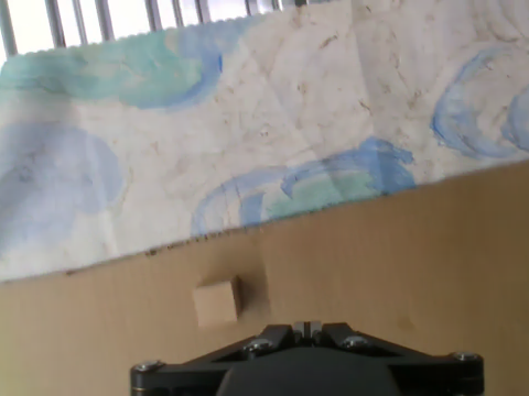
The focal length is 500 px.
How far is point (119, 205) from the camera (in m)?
0.427
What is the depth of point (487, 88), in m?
0.424
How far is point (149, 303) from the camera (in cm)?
42.6
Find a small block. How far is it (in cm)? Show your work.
Location: (216, 297)
Endpoints: (195, 307), (238, 298)
Apparent span = √((238 − 195)² + (307 − 298)²) = 44 px
Real span ≈ 3.5 cm
Depth = focal length × real span ÷ apparent span = 500 × 3.5 ÷ 44 = 39.8 cm
